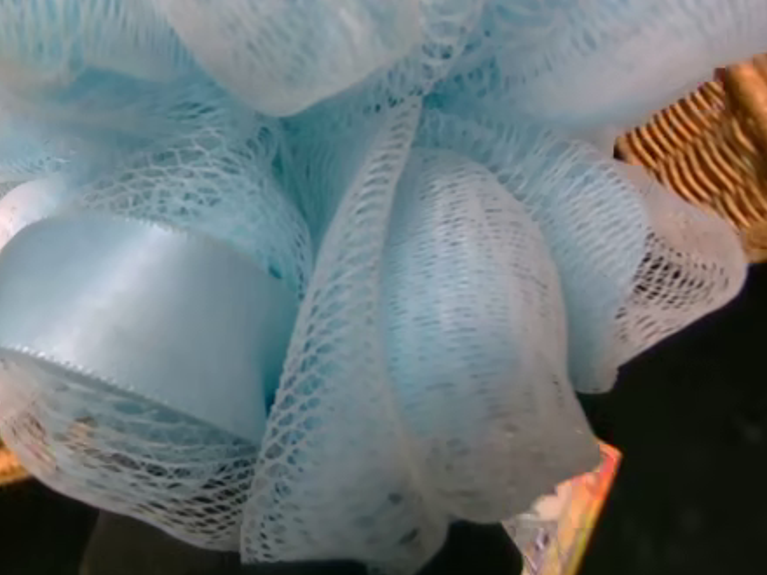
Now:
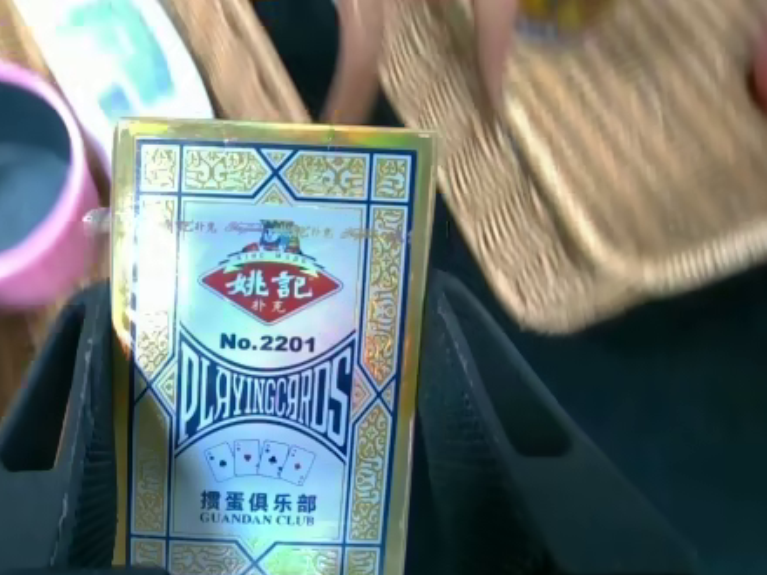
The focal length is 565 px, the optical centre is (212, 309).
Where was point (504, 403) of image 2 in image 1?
on the gripper
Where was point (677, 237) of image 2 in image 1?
out of view
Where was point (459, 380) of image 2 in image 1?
on the gripper
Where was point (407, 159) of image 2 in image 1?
out of view
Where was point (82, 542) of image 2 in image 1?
on the gripper
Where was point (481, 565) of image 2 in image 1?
on the gripper
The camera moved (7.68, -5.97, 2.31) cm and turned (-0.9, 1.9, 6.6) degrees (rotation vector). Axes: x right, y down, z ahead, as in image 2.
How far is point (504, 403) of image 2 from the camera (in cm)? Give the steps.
Match in image 1: it moves with the camera, so can't triangulate
Depth ≈ 8.4 cm
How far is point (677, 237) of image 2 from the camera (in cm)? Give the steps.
Match in image 1: out of view, so can't triangulate
Depth ≈ 26.7 cm
